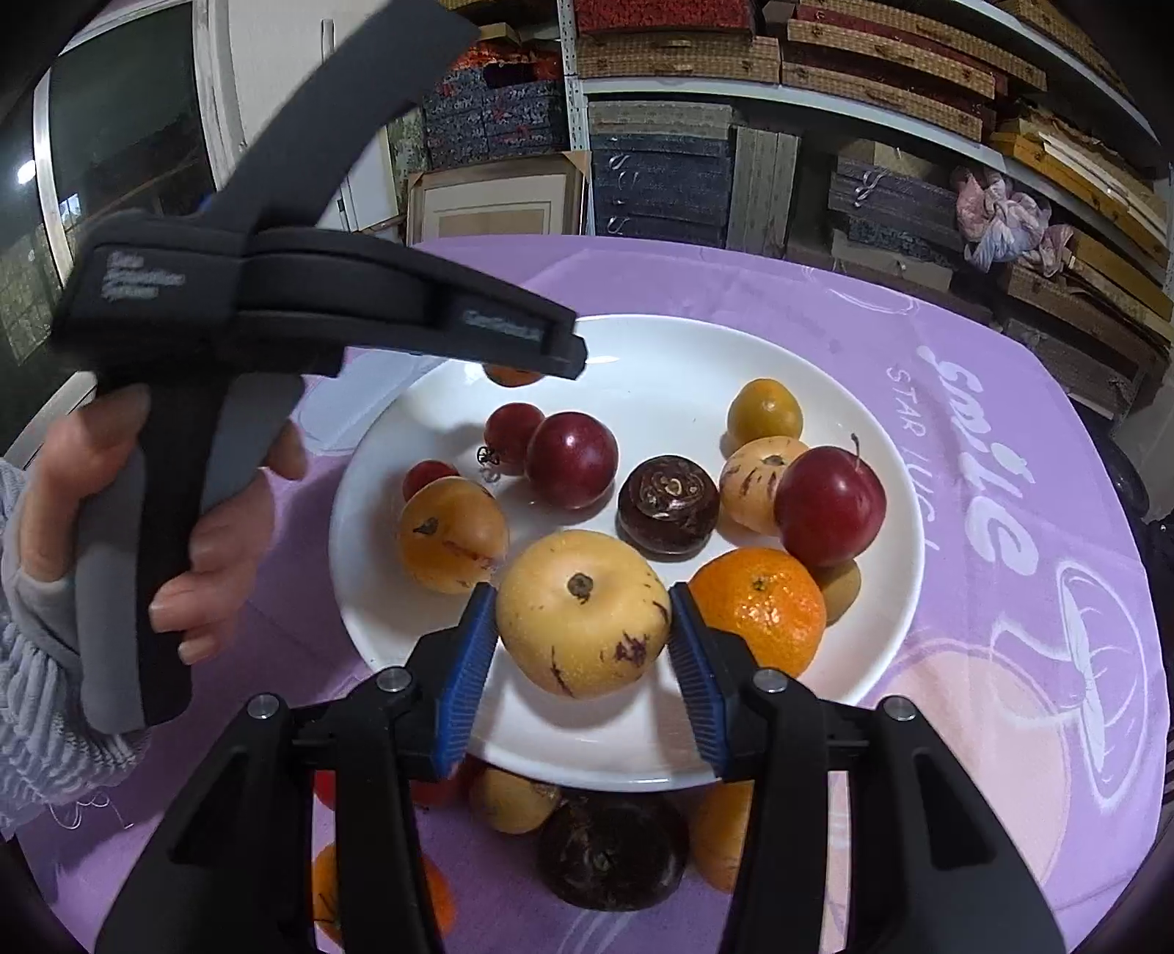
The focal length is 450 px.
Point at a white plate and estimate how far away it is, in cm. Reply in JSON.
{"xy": [662, 382], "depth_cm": 26.2}
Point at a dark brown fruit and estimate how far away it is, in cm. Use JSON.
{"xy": [670, 501], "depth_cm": 17.3}
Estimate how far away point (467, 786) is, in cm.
11.5
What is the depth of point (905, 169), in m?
0.700
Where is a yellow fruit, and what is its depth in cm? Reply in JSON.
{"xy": [585, 610], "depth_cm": 10.1}
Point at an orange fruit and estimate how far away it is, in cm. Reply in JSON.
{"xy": [760, 594], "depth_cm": 12.1}
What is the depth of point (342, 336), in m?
0.067
